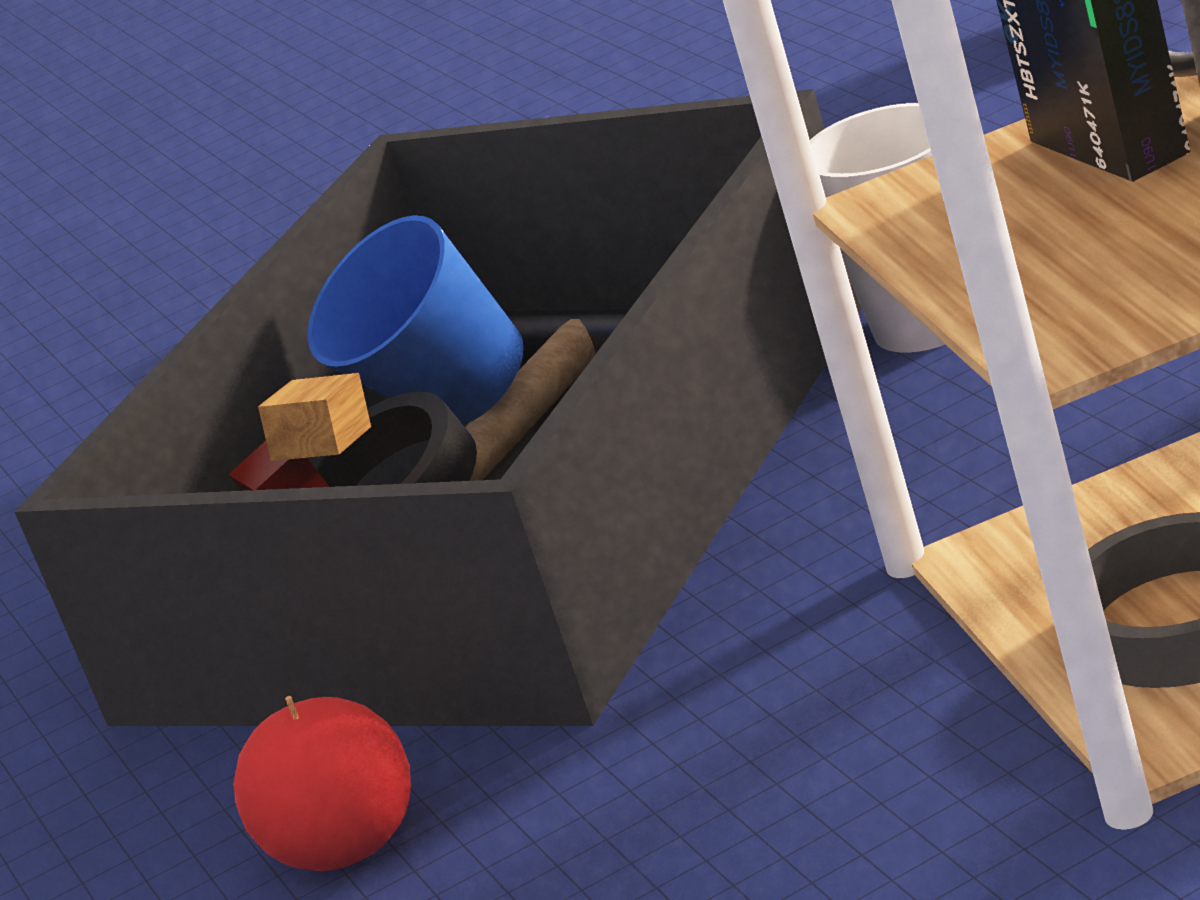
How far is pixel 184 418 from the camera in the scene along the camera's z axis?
1502mm

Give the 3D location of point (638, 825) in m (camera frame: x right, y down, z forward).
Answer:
(0.016, 0.153, 1.256)

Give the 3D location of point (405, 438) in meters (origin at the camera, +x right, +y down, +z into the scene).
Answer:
(-0.095, -0.006, 1.503)

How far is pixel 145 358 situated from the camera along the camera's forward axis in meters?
1.826

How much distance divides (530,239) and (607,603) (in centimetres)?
37.6

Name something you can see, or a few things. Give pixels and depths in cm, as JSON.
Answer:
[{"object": "block", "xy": [314, 417], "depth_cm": 142.6}]

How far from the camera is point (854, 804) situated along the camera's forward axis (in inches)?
48.25

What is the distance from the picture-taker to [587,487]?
1.336 metres

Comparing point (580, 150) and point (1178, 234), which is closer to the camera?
point (1178, 234)

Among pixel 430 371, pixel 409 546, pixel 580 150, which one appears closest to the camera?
pixel 409 546

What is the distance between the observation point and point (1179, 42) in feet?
5.881

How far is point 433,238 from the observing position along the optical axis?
1553 mm

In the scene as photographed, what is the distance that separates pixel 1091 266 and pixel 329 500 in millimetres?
351

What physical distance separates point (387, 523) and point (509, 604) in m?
0.062

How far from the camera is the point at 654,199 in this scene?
162.9 centimetres

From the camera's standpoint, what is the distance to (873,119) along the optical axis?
1557mm

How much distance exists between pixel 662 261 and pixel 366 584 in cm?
37.3

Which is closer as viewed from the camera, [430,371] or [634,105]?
[430,371]
